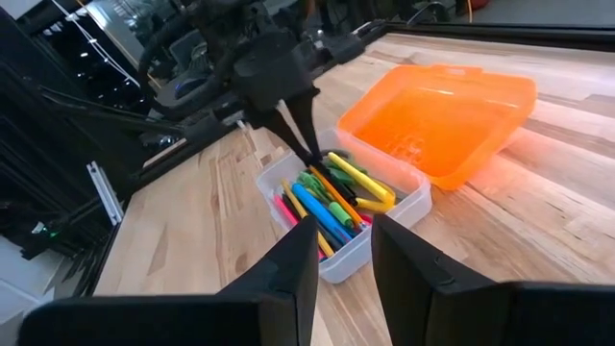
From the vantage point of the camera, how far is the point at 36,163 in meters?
2.424

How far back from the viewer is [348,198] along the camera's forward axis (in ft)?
1.080

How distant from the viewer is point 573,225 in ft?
0.737

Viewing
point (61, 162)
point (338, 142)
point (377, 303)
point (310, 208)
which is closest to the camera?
point (377, 303)

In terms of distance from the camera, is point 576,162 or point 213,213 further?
point 213,213

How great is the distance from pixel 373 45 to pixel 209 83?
55.9 cm

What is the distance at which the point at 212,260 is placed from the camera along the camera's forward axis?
0.393 metres

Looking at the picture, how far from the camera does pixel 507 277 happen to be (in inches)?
8.60

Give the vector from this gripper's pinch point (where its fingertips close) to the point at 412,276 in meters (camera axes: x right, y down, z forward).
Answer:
(0.011, 0.004, -0.042)

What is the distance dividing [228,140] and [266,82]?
1.612ft

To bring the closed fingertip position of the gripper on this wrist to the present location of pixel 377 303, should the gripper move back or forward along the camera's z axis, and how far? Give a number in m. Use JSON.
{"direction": "forward", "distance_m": 0.141}

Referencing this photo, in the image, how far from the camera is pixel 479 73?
33.9cm

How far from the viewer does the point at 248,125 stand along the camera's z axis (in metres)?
0.711

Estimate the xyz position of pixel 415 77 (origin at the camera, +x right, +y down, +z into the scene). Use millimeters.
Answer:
(140, -133, 428)

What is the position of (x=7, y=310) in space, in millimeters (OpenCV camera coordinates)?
(-2516, 1123, 2538)

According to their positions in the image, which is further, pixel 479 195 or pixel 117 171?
pixel 117 171

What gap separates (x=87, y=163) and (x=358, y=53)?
66.1 cm

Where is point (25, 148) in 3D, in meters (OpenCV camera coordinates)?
(-2.215, -0.194, 2.364)

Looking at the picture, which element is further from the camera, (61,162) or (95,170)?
(61,162)

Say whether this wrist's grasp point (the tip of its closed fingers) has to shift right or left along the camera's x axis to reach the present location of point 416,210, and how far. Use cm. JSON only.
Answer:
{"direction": "right", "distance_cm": 8.0}

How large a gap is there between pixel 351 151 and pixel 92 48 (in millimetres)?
3797

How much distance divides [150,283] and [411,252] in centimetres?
44.1

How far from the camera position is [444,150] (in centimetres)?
33.8

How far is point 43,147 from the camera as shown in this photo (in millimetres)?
2422

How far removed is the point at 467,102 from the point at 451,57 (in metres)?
0.185

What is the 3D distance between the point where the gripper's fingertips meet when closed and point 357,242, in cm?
16.2

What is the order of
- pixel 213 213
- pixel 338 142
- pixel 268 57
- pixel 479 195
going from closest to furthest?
pixel 268 57
pixel 479 195
pixel 338 142
pixel 213 213
